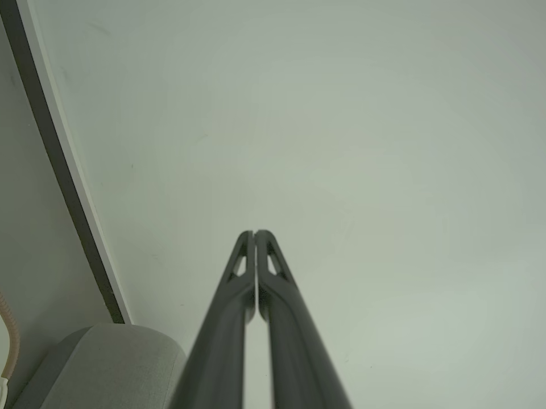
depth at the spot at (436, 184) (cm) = 69
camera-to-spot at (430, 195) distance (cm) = 70
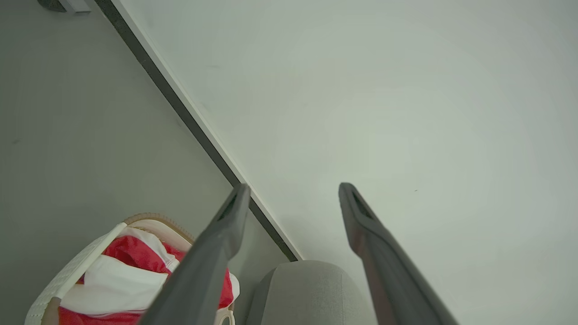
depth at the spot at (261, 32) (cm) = 54
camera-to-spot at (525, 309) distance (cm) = 99
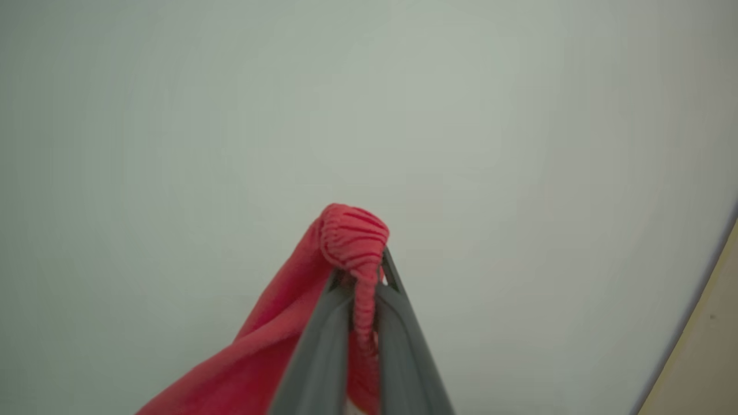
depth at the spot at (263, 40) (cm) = 44
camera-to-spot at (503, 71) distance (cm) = 53
